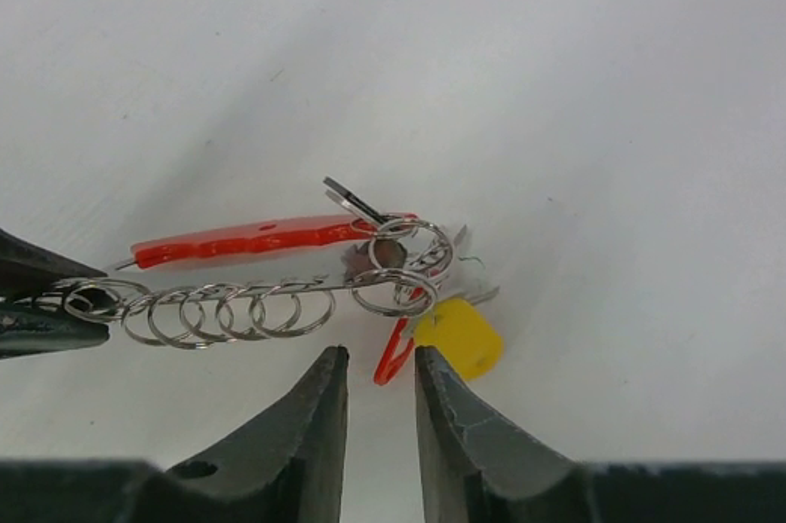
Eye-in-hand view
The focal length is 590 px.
If the curved red strap at column 246, row 240 were nudged away from the picture's centre line, which way would it travel, right or left? left
For the yellow-headed key at column 459, row 336 to have a larger x coordinate than the curved red strap at column 246, row 240, which way must the x-axis increase across the image: left or right? right
